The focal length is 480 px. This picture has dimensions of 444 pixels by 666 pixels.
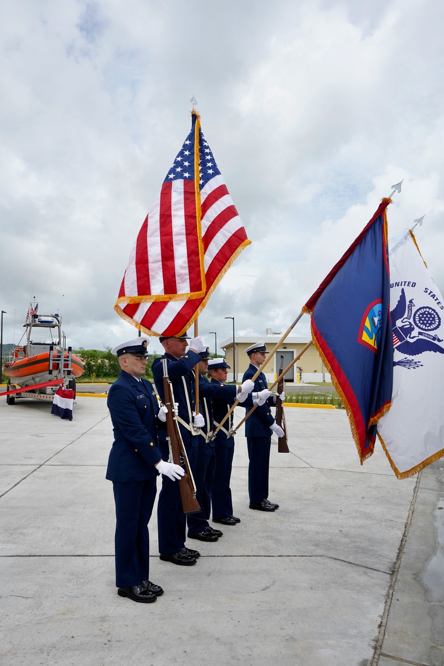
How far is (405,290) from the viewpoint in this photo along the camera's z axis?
4.14 m

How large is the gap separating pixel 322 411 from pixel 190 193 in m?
12.4

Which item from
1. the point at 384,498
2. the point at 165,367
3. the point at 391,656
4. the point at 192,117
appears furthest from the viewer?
the point at 384,498

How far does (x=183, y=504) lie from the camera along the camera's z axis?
3539mm

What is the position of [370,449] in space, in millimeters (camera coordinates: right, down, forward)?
(1214, 953, 3947)

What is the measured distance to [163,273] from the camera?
4188 millimetres

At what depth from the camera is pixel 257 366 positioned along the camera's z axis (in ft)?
18.8

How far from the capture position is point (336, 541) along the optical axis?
4.45m

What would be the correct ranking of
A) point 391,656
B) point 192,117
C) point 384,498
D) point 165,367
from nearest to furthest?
1. point 391,656
2. point 165,367
3. point 192,117
4. point 384,498

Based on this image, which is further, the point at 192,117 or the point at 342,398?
the point at 192,117

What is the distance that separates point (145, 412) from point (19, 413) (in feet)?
37.9

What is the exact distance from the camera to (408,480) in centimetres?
696

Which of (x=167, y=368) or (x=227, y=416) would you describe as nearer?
(x=167, y=368)

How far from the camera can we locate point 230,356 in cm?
4462

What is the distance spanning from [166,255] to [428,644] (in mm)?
3313

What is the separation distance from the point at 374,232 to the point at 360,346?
41.9 inches

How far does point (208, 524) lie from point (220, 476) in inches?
18.4

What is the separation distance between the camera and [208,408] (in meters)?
4.68

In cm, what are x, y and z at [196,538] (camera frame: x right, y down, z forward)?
(-24, 192, 450)

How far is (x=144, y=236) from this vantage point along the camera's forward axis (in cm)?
433

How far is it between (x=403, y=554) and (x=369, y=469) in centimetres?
348

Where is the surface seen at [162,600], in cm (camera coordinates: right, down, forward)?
(-40, 179, 324)

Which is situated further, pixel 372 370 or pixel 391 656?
pixel 372 370
